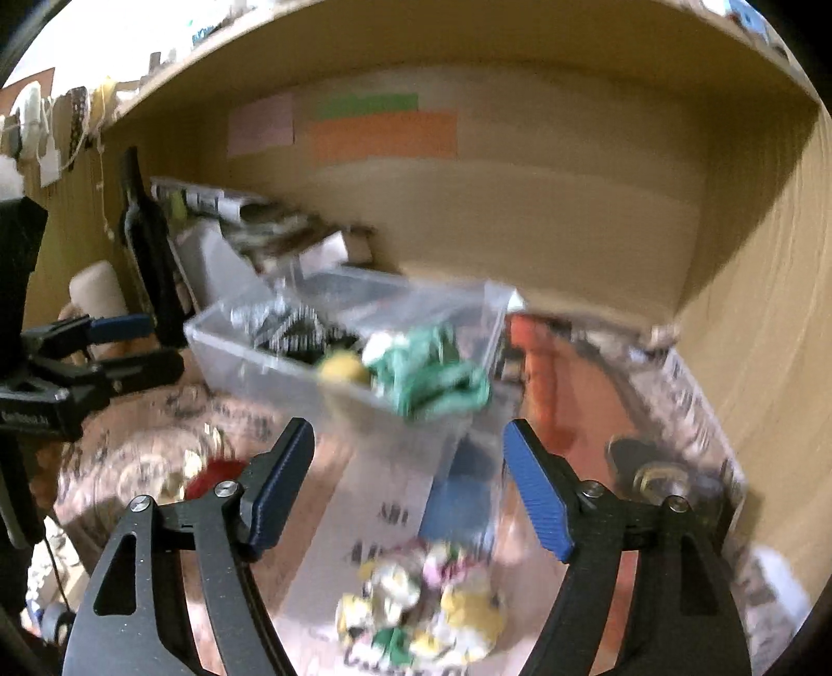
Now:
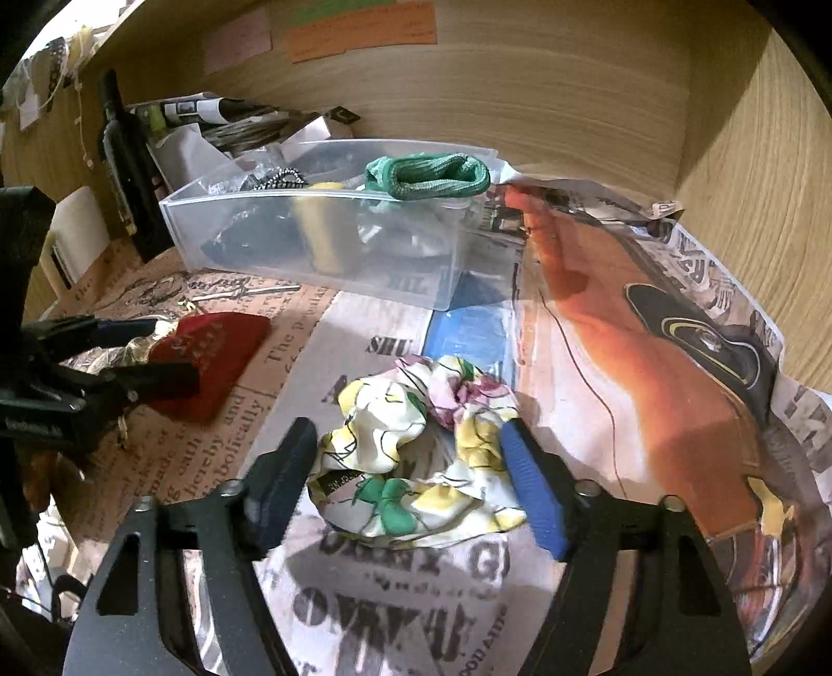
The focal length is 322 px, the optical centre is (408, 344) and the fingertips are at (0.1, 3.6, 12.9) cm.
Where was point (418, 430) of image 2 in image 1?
[414, 599]
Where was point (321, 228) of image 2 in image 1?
[338, 395]
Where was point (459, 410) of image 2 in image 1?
[443, 584]
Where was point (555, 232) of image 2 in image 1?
[552, 377]
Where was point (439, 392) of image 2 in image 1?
[430, 573]
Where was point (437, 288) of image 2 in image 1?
[439, 456]
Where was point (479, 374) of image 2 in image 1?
[462, 556]
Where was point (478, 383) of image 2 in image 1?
[460, 564]
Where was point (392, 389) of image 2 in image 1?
[397, 571]
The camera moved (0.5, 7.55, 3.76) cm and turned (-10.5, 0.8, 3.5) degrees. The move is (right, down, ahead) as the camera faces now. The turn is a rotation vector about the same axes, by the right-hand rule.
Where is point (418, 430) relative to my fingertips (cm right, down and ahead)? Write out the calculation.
Match in image 1: (414, 599)
Lens distortion: too large to triangulate
Depth by eye ≈ 11.0 cm
Right of the camera = (x - centre x) × depth / focal length = (418 - 408) × 11.0 / 322 = 0.3 cm
Down from the camera = (y - centre y) × depth / focal length = (430 - 344) × 11.0 / 322 = 2.9 cm
From the fingertips = (right, down, depth) - fingertips = (0.3, 2.9, 11.0) - (0.1, 3.6, 12.9) = (0.2, -0.7, -1.9) cm
Between the fingers? maybe
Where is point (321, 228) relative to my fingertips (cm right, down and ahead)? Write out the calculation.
Match in image 1: (338, 395)
Lens distortion: too large to triangulate
Depth by eye ≈ 17.6 cm
Right of the camera ≈ -5.1 cm
Down from the camera ≈ -6.8 cm
From the fingertips = (right, down, depth) - fingertips = (-5.1, -6.8, 17.6) - (0.1, 3.6, 12.9) = (-5.2, -10.4, 4.7) cm
Between the fingers? no
